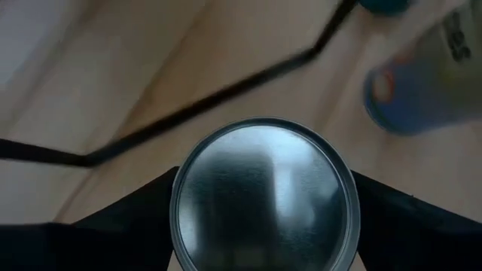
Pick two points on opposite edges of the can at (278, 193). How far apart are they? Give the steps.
Actual span ≈ 6.2 cm
Opposite edges: (172, 194), (356, 193)
Apparent span = √((356 − 172)² + (194 − 193)²) = 184 px
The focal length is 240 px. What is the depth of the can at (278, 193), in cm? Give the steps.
Depth = focal length × actual span / apparent span = 240 × 6.2 / 184 = 8.1 cm
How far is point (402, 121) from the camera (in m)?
0.18
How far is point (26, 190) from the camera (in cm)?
17.3
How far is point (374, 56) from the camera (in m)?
0.22
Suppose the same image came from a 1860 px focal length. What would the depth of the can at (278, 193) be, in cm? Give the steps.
Depth = focal length × actual span / apparent span = 1860 × 6.2 / 184 = 62.7 cm
